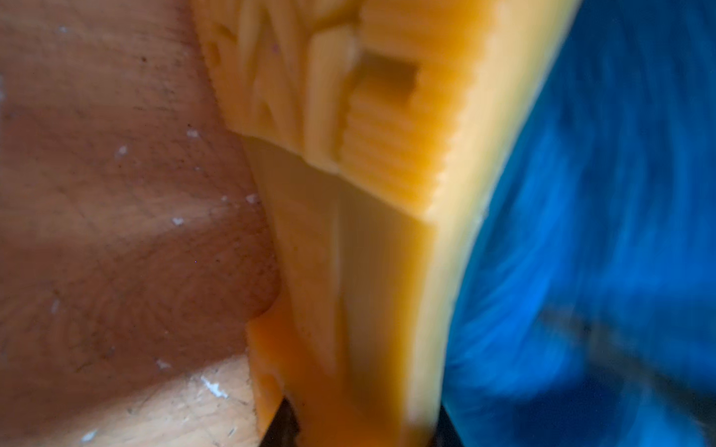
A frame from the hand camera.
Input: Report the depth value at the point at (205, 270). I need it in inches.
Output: Approx. 3.7 in.
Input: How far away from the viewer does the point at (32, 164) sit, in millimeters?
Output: Approx. 69 mm.
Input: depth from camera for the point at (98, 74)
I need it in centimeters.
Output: Approx. 7.2 cm.
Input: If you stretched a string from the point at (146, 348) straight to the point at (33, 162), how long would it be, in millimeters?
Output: Approx. 50 mm.
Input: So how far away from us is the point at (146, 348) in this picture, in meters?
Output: Approx. 0.092 m.
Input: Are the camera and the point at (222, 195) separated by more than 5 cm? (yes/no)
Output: Yes.
